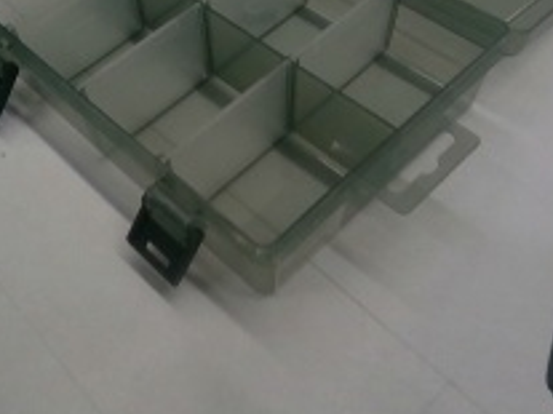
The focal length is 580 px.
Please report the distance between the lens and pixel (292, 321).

20.8 cm

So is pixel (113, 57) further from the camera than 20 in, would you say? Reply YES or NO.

NO

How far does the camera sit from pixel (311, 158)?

24.4 cm

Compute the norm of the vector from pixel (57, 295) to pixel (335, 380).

10.7 cm

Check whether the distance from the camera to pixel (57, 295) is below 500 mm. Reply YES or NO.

YES

